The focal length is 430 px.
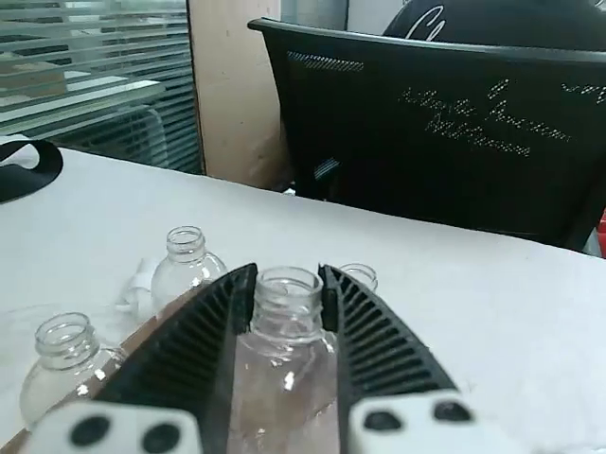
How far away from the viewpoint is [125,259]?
1.446 ft

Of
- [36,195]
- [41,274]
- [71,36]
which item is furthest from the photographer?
[71,36]

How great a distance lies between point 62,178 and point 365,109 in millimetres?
452

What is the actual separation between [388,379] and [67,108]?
3.433 feet

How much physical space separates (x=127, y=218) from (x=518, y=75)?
471 millimetres

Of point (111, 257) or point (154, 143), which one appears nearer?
point (111, 257)

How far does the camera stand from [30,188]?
56.8 centimetres

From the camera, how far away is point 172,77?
1.186m

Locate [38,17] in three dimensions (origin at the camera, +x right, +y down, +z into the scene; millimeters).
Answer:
(-556, -429, 866)

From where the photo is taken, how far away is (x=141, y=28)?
107.7 centimetres

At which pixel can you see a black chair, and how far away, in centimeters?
[454,142], 53.9 centimeters

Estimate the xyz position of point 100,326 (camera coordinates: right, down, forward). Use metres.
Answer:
(-0.171, 0.081, 0.348)

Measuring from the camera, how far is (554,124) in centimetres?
47.8

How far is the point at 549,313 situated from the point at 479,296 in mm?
58

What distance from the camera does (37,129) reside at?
2.874 ft

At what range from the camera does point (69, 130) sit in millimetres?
943

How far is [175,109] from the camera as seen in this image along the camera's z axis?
1.217 m

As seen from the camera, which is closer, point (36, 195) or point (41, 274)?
point (41, 274)

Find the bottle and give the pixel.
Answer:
[284, 326]
